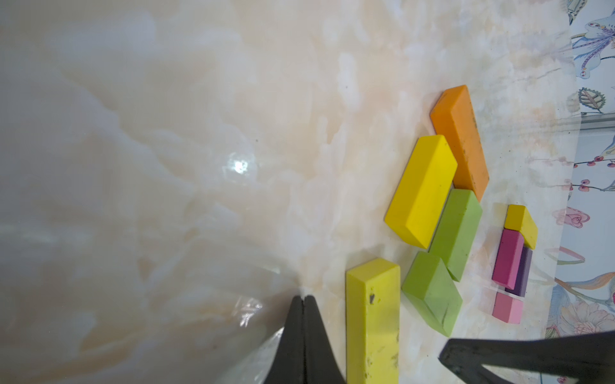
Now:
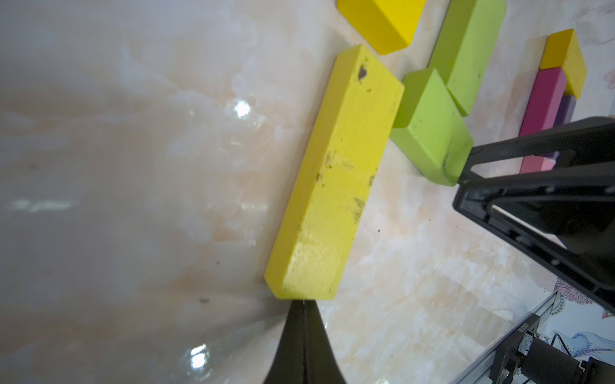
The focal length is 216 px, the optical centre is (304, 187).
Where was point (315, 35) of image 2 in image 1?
[371, 241]
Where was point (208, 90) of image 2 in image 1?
[310, 283]
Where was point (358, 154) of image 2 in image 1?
[394, 329]
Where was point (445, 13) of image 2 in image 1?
[444, 209]
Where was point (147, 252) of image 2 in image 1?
out of view
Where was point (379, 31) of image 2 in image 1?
[409, 239]
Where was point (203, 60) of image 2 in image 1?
[312, 266]
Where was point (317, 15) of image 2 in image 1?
[374, 229]
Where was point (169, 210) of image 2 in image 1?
[269, 368]
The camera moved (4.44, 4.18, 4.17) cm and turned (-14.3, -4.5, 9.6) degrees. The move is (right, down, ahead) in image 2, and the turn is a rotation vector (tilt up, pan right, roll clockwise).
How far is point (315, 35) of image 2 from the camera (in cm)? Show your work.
In image 1: (371, 241)
Lens distortion: small, but non-square pixels can throw off triangulation
Depth by eye: about 7.7 cm
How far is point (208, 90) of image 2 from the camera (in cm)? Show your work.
In image 1: (310, 283)
Lens distortion: small
Corrected for the turn = (310, 283) rotated by (14.3, 4.5, -9.6) degrees = (337, 221)
Disparity in y = 221 - 90 = 131 px
Pixels from centre = 221 - 187 = 34 px
Depth = (focal length * move down - pixels from centre * move ahead) / disparity = (216 * 4.18 - 34 * 4.17) / 131 = (902.88 - 141.78) / 131 = 761.1 / 131 = 5.8 cm
